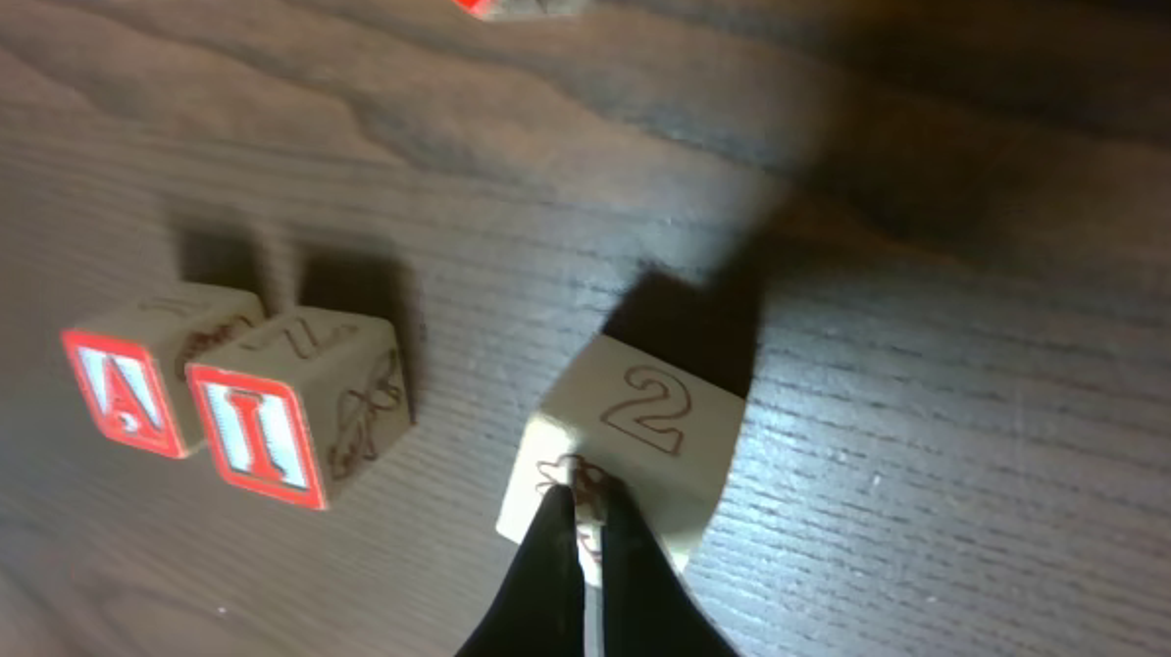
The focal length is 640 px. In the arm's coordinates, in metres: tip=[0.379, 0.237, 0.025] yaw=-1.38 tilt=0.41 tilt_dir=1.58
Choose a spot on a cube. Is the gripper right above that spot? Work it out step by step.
Cube: at (630, 420)
Spot straight below the gripper: (640, 421)
Offset right in the image: about 0.005 m
Offset up in the image: about 0.013 m
Image right, in the arm's axes = (cos(yaw), sin(yaw)) = (cos(-1.38), sin(-1.38)) = (0.190, -0.982)
Image up, in the arm's axes = (-sin(yaw), cos(yaw)) = (0.982, 0.190)
Move = offset right * image right + offset up * image up = 0.005 * (0.190, -0.982) + 0.013 * (0.982, 0.190) = (0.014, -0.002) m
New position = tip + move = (0.379, 0.237) + (0.014, -0.002) = (0.393, 0.235) m
Length of the move = sqrt(0.014^2 + (-0.002)^2) = 0.014 m
Lined up (within 0.02 m)? 0.014 < 0.02, so yes
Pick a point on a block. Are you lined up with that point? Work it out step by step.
Block: at (299, 391)
Spot straight below the gripper: (640, 421)
Offset right in the image: about -0.057 m
Offset up in the image: about 0.009 m
Image right, in the arm's axes = (cos(yaw), sin(yaw)) = (cos(-1.38), sin(-1.38)) = (0.190, -0.982)
Image up, in the arm's axes = (-sin(yaw), cos(yaw)) = (0.982, 0.190)
Move = offset right * image right + offset up * image up = -0.057 * (0.190, -0.982) + 0.009 * (0.982, 0.190) = (-0.002, 0.058) m
New position = tip + move = (0.379, 0.237) + (-0.002, 0.058) = (0.377, 0.295) m
Length of the move = sqrt((-0.002)^2 + 0.058^2) = 0.058 m
Lined up (within 0.02 m)? 0.058 >= 0.02, so no
